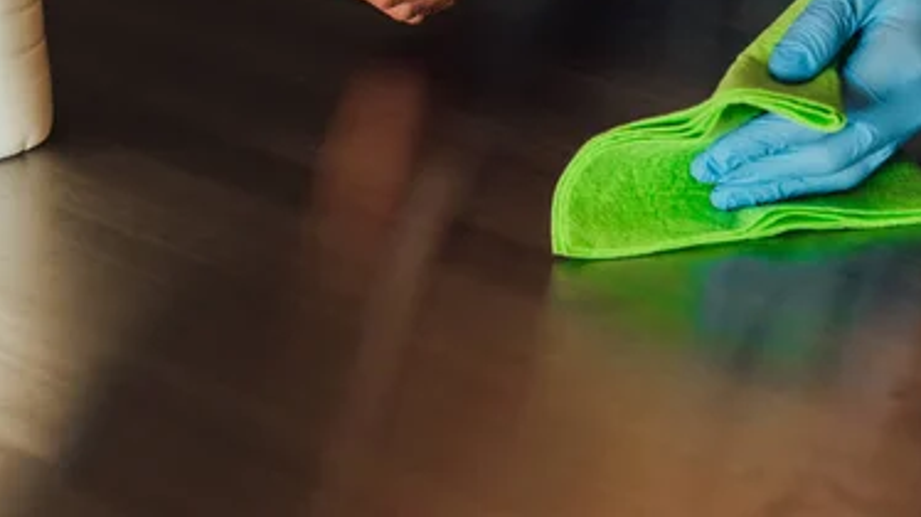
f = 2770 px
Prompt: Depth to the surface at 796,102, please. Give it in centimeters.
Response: The surface at 796,102 lies at roughly 122.1 cm from the camera.

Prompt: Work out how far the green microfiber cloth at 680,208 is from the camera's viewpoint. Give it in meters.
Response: The green microfiber cloth at 680,208 has a depth from the camera of 1.250 m.

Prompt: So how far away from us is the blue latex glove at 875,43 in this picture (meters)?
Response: Along the camera's viewing axis, the blue latex glove at 875,43 is 1.279 m out.

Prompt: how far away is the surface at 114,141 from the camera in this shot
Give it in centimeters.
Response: The surface at 114,141 appears at a camera distance of 132.8 cm.

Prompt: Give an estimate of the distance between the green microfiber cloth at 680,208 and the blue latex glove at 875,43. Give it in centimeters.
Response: Measured point to point, the green microfiber cloth at 680,208 and the blue latex glove at 875,43 are 12.3 cm apart.

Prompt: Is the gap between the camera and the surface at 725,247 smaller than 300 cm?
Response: yes

